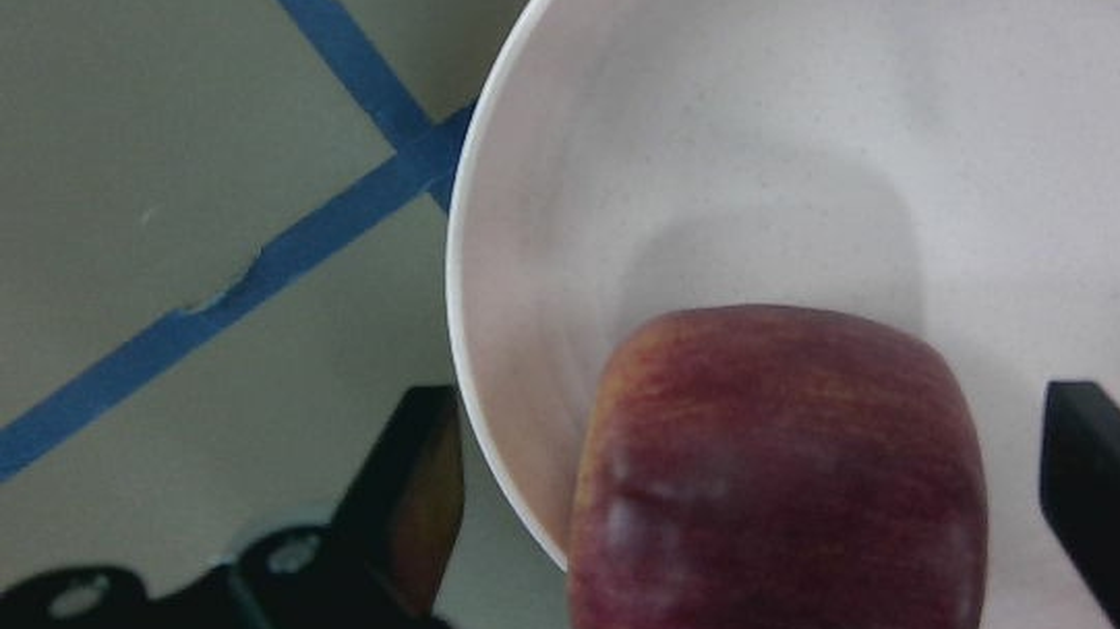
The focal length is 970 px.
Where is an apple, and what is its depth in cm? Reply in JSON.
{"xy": [779, 512], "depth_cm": 14.5}
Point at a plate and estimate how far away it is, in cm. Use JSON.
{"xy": [940, 52], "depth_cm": 19.8}
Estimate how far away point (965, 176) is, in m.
0.205
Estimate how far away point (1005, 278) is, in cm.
21.1
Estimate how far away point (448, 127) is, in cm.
20.0
